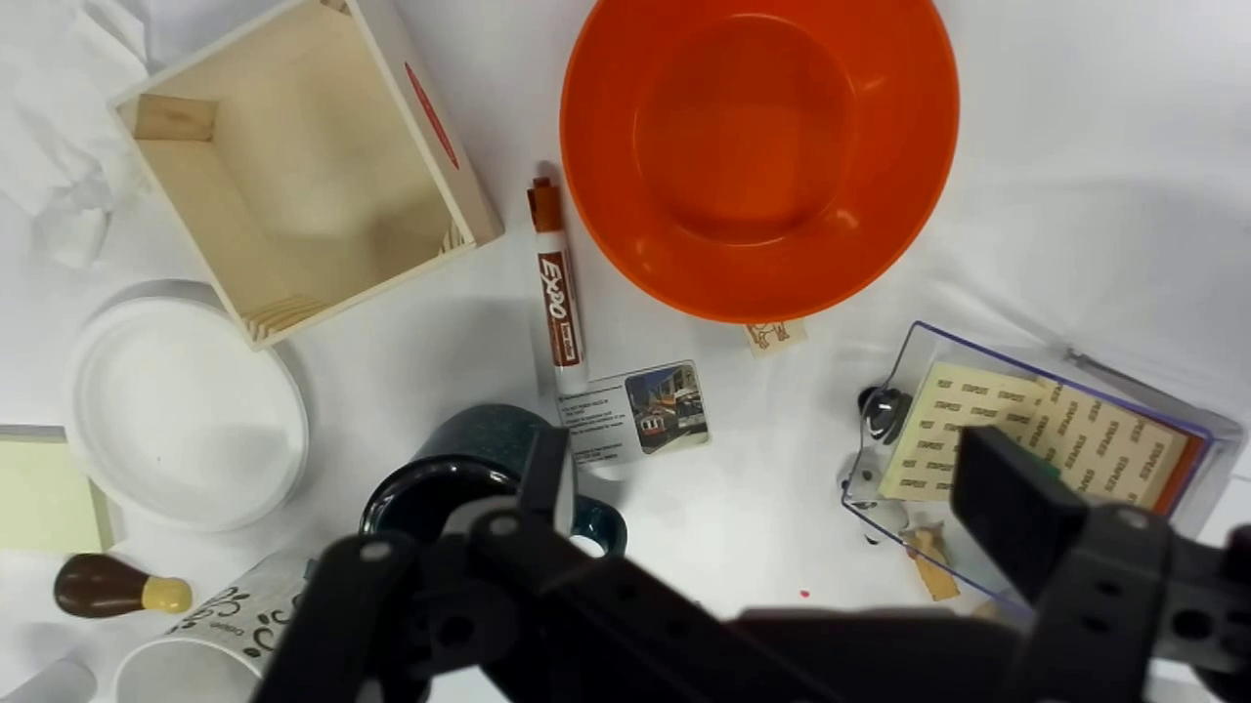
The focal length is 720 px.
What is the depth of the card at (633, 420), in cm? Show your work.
Real size ≈ 5.4 cm
Edges: (623, 374), (642, 457)
Apparent size = sqrt((642 - 623)^2 + (457 - 374)^2) = 85 px
Depth = focal length * real size / apparent size = 720 * 5.4 / 85 = 45.7 cm
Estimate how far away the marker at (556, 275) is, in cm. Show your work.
Real size ≈ 12.2 cm
Edges: (541, 178), (574, 393)
Apparent size = sqrt((574 - 541)^2 + (393 - 178)^2) = 218 px
Depth = focal length * real size / apparent size = 720 * 12.2 / 218 = 40.3 cm
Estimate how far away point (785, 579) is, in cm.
45.9
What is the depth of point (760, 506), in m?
0.444
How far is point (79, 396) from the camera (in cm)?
44.0
